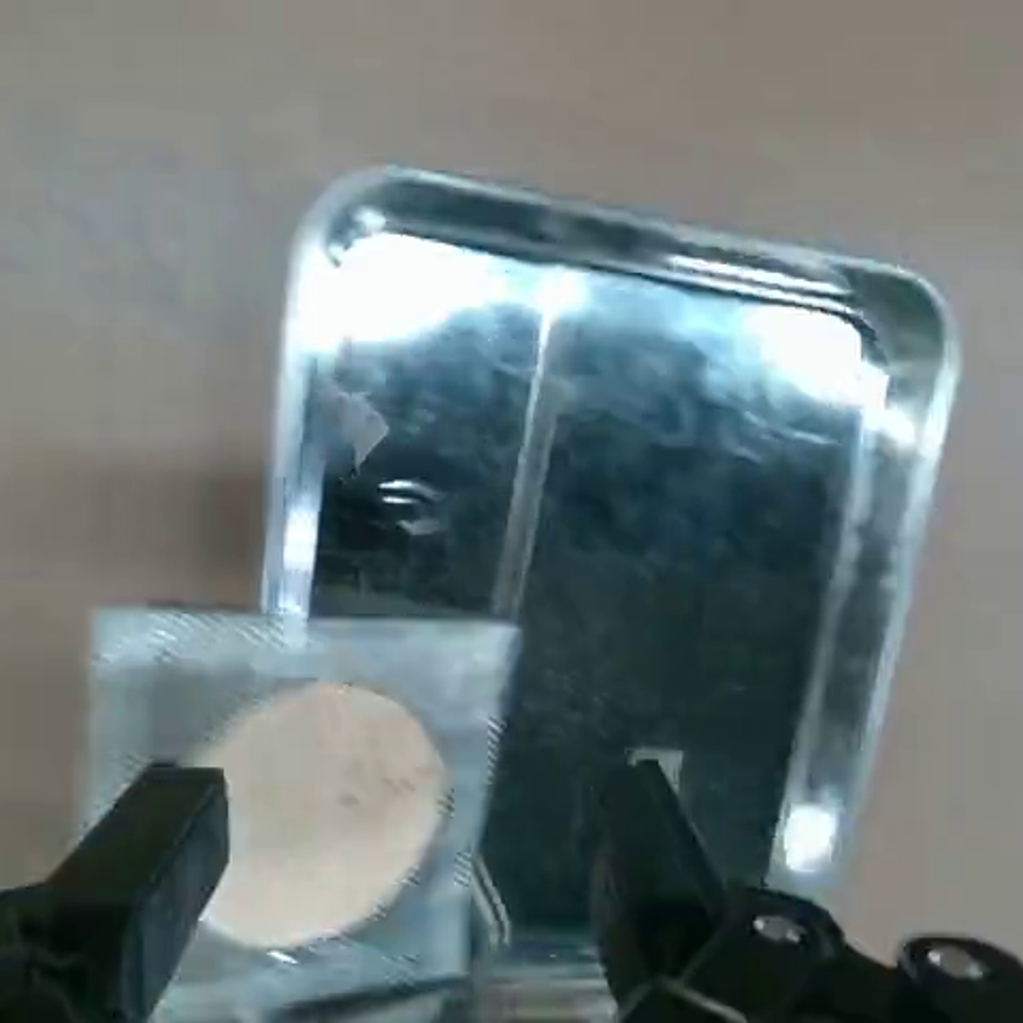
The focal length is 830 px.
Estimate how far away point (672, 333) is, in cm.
26.0
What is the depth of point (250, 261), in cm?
23.4
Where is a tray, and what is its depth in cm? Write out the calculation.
Location: (640, 437)
Opposite edges: (495, 945), (645, 217)
Span in pixels = √((645 - 495)² + (945 - 217)²) = 743 px
Actual span ≈ 24.3 cm
Distance = focal length × actual span / span in pixels = 830 × 24.3 / 743 = 27.1 cm
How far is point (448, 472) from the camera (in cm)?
25.5
